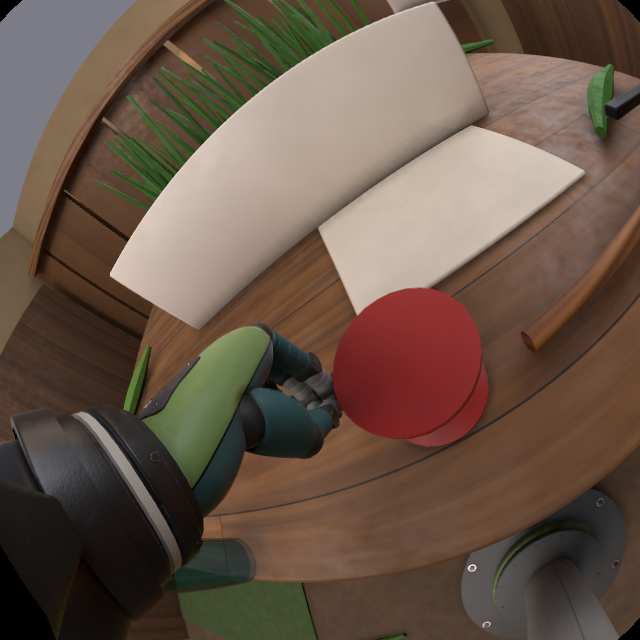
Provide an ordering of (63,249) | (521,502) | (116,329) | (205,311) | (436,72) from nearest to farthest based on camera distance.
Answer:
1. (521,502)
2. (436,72)
3. (205,311)
4. (63,249)
5. (116,329)

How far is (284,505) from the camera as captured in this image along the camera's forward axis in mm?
245

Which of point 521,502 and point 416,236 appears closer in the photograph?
point 521,502

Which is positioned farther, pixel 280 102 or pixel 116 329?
pixel 116 329

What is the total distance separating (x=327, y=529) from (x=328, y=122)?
0.54m

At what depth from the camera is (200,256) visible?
1.516 ft

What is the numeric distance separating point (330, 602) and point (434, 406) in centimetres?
116.2

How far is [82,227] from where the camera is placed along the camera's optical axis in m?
1.34

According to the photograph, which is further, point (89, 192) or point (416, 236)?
point (89, 192)

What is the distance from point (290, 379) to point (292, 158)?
14.20 inches

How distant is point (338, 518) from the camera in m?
0.20

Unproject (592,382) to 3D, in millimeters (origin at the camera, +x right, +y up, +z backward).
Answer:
(219, -50, -126)

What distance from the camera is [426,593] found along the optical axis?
1.556 ft

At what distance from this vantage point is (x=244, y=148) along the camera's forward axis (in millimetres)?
343

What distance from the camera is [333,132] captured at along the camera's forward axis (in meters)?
0.35

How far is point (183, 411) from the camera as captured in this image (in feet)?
0.24

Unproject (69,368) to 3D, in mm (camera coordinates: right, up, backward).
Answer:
(-1937, -375, -1358)

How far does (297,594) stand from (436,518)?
1.13m

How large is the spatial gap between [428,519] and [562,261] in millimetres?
272

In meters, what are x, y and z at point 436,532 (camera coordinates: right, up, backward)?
(0.095, -0.173, -0.151)

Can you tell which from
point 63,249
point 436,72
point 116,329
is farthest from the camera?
point 116,329

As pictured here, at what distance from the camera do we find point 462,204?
285 millimetres

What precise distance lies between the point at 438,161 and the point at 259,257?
1.230 feet
